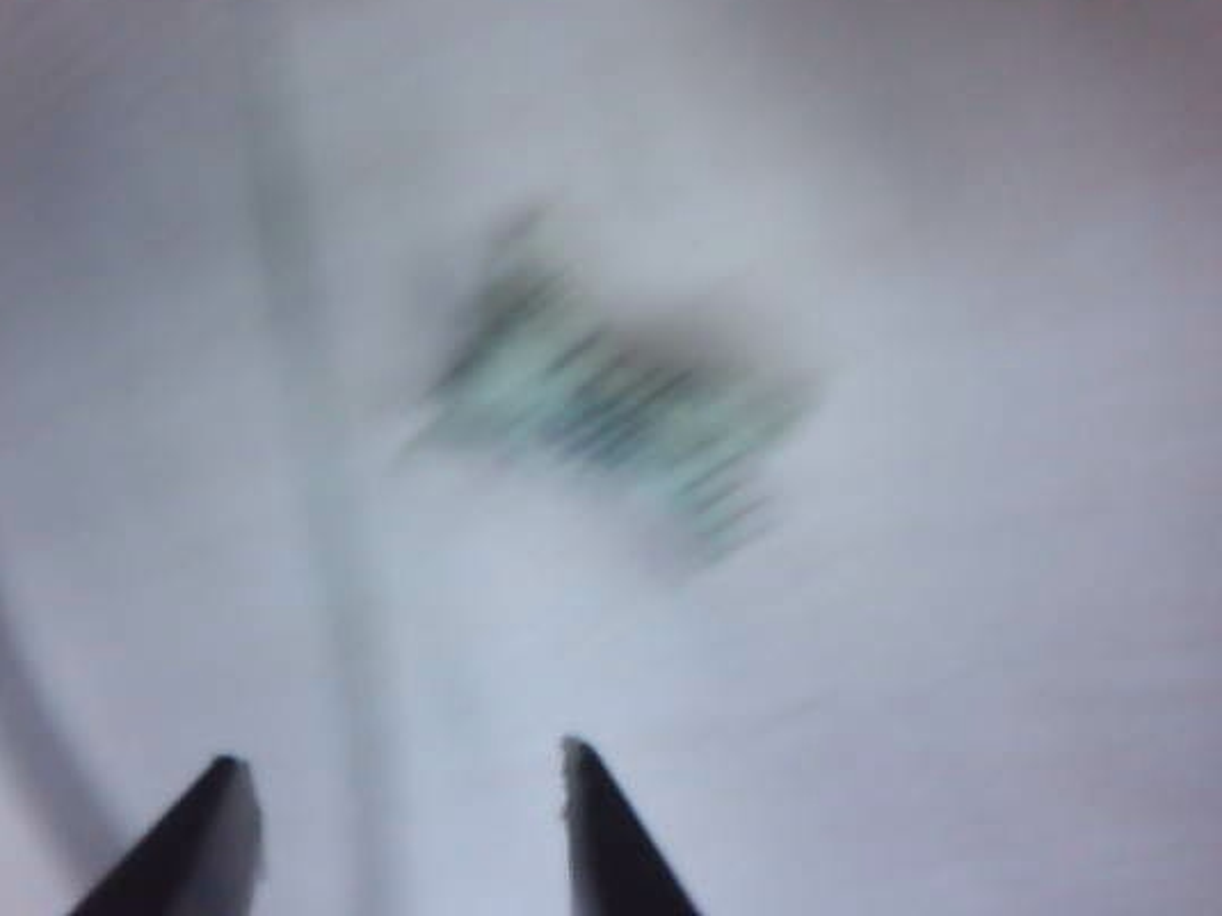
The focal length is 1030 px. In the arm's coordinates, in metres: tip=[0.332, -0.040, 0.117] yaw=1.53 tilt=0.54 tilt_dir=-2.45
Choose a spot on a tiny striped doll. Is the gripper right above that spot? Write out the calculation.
Tiny striped doll: at (611, 414)
Spot straight below the gripper: (652, 543)
Error right in the image ≈ -0.008 m
Error up in the image ≈ 0.022 m
Image right, in the arm's axes = (cos(yaw), sin(yaw)) = (cos(1.53), sin(1.53)) = (0.041, 0.999)
Image up, in the arm's axes = (-sin(yaw), cos(yaw)) = (-0.999, 0.041)
Move = error right × image right + error up × image up = -0.008 × (0.041, 0.999) + 0.022 × (-0.999, 0.041) = (-0.022, -0.007) m
Target = tip + move = (0.332, -0.040) + (-0.022, -0.007) = (0.310, -0.047) m
Length of the move = √((-0.022)² + (-0.007)²) = 0.023 m
Lined up (within 0.02 m)? 0.023 ≥ 0.02, so no
